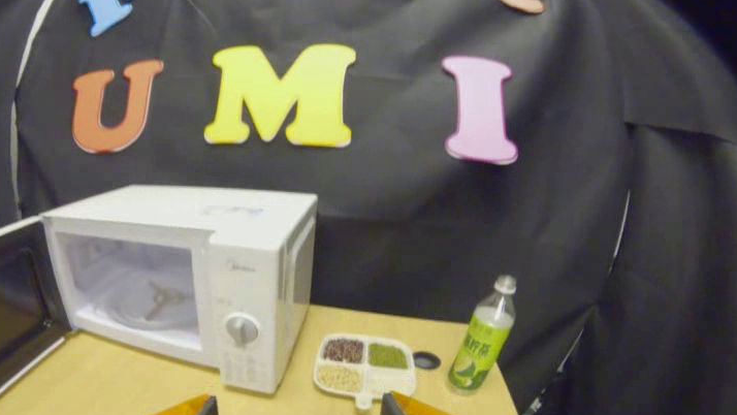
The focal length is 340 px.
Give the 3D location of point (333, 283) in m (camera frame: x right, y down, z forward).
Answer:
(-0.077, 0.197, 0.736)

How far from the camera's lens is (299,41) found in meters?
0.670

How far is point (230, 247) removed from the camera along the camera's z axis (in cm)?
32.7

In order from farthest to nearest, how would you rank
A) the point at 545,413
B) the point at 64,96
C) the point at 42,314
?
the point at 545,413 → the point at 64,96 → the point at 42,314

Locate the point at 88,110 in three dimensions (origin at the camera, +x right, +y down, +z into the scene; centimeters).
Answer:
(-68.8, -34.3, 59.9)

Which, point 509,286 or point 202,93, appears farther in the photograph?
point 202,93

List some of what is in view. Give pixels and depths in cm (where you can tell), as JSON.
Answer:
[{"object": "microwave", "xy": [188, 274]}, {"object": "wooden table", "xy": [110, 397], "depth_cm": 27.8}, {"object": "green bottle", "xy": [482, 336], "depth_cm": 41.2}]

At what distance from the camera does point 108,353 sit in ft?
1.214

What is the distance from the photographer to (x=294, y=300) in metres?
0.448

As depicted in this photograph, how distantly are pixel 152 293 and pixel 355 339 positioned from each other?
1.361 feet

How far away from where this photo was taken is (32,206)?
1.898 feet

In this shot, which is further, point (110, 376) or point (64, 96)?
point (64, 96)

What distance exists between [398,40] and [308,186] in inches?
17.54

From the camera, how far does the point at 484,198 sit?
0.706 metres

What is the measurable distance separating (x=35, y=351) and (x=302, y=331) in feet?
1.662

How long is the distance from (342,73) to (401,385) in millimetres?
693

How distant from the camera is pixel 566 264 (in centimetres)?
70.7

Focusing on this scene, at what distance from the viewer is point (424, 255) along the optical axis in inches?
28.52
